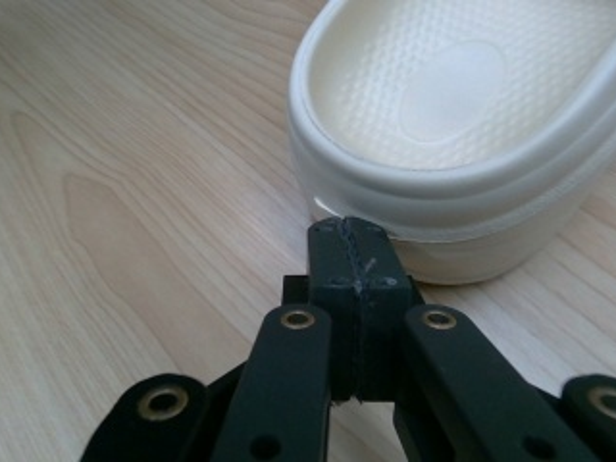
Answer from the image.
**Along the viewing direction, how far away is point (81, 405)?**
12.9 cm

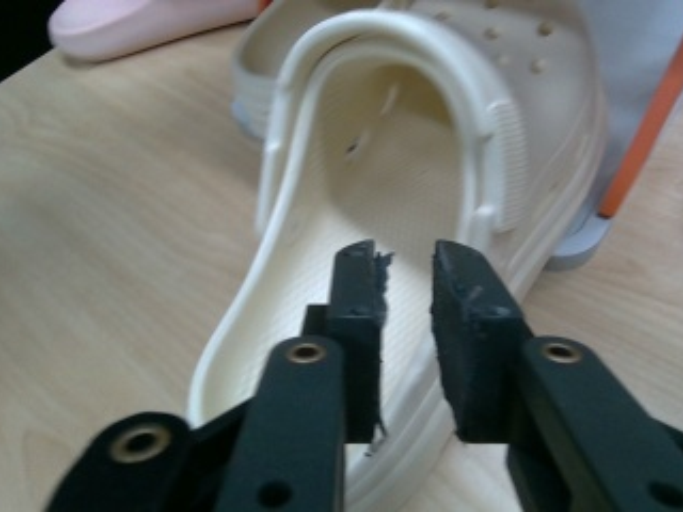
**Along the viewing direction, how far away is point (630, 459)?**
4.9 cm

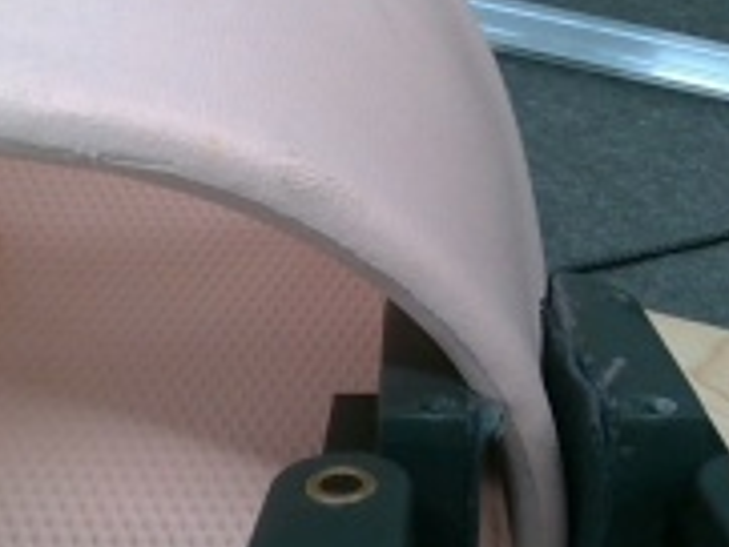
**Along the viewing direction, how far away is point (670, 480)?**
7.3 cm

